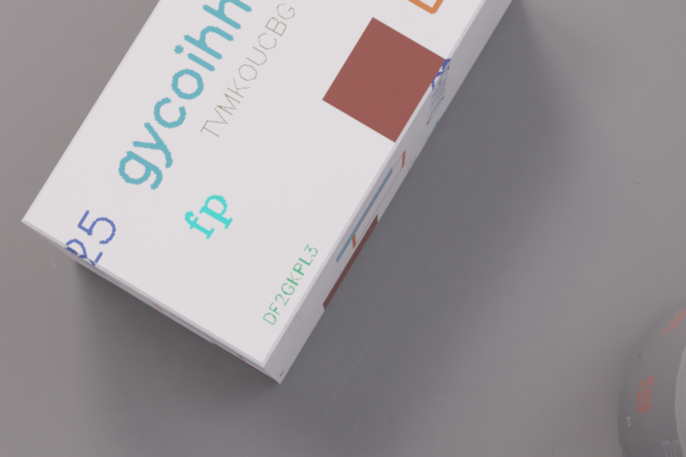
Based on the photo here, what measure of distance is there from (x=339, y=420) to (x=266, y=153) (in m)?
0.10

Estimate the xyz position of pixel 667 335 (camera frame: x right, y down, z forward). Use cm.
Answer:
(8.0, 2.6, 47.1)

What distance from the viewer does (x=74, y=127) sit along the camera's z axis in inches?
21.31

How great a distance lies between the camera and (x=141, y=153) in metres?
0.46

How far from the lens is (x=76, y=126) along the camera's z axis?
54.1 centimetres

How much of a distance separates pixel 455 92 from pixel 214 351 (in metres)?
0.10

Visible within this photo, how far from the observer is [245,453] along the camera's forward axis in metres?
0.53

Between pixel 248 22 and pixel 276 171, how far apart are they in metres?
0.04

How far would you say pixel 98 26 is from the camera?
545mm

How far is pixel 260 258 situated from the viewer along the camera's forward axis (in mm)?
453

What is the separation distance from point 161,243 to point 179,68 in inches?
1.69

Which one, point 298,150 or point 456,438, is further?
point 456,438

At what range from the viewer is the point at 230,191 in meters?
0.46

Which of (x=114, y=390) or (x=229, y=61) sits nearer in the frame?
(x=229, y=61)

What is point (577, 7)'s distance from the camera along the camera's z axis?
54.3cm

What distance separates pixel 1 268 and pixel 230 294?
0.359 ft

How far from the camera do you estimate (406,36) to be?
46.0cm

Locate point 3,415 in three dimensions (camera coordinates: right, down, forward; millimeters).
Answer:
(-95, 52, 531)

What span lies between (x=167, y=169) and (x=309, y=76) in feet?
0.14

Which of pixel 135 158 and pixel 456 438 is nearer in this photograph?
pixel 135 158

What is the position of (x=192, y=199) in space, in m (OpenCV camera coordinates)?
(-0.036, -0.007, 0.455)
